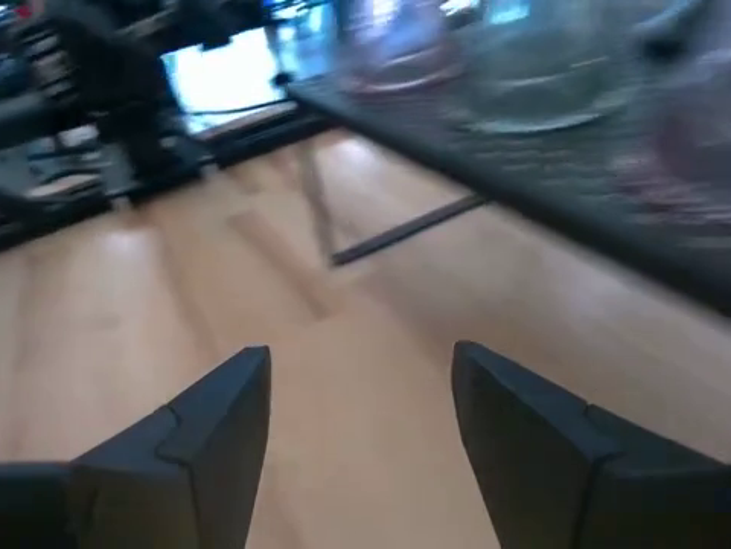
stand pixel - [553, 176]
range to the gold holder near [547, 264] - no gold holder in this image
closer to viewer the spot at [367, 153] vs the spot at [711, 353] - the spot at [711, 353]
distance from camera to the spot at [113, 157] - 62.0 cm
